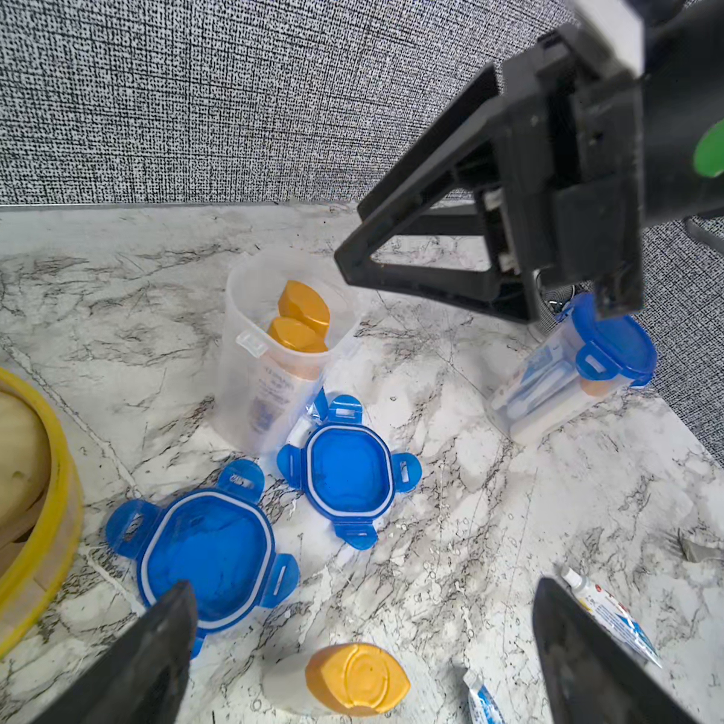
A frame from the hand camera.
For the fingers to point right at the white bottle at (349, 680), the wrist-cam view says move down.
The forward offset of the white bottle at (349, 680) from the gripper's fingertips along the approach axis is 2.9 centimeters.
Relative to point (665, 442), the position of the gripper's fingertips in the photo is lower.
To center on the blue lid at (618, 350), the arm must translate right.
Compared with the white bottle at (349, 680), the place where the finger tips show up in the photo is higher.
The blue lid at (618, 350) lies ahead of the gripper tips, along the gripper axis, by 24.3 centimeters.
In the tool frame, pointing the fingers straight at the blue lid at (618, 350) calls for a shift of 21.7 centimeters to the right and 5.1 centimeters down.
